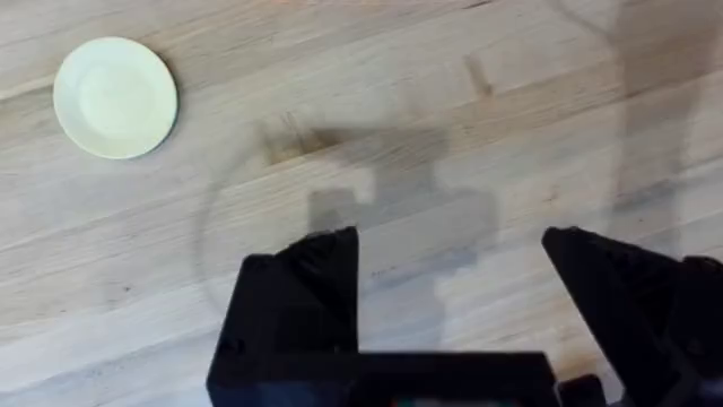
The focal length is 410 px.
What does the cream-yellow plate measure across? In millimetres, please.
120 mm
